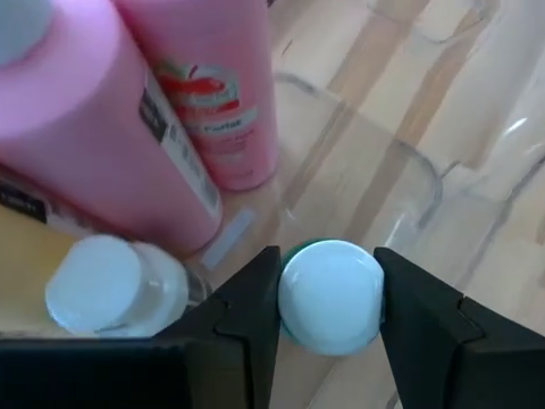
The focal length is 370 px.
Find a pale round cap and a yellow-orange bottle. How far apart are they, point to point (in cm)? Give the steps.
Pale round cap: pixel (333, 277), depth ≈ 9.0 cm
Yellow-orange bottle: pixel (0, 249), depth ≈ 9.3 cm
Gap across the image ≈ 8.5 cm
Depth gap = 9.3 - 9.0 = 0.3 cm
Distance = √(gap across the image² + depth gap²) = √(8.5² + 0.3²) = 8.5 cm
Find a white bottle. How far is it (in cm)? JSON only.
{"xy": [124, 290], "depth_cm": 10.6}
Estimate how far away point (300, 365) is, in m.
0.19
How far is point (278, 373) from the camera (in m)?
0.19
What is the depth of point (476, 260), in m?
0.21
